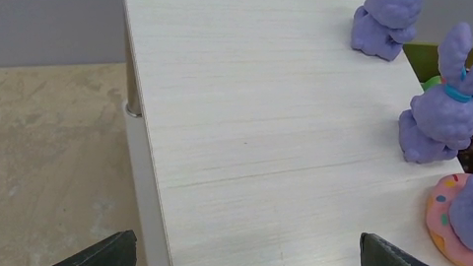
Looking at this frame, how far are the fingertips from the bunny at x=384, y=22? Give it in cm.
18.5 cm
